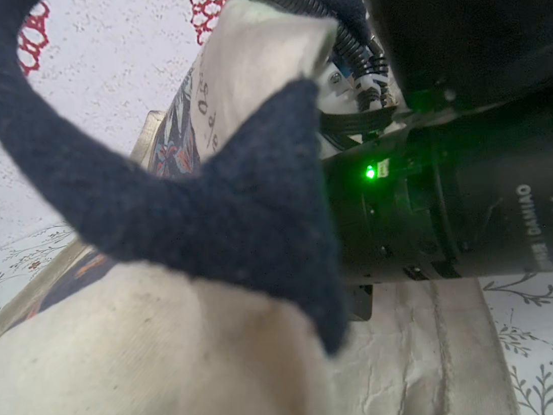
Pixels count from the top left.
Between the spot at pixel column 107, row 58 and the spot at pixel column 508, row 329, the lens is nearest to the spot at pixel column 508, row 329.
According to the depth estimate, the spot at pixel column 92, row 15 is 43.5 cm from the camera.
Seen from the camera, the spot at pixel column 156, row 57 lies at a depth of 49.0 cm.
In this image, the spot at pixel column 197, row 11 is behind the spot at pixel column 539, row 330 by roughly 25.8 cm.
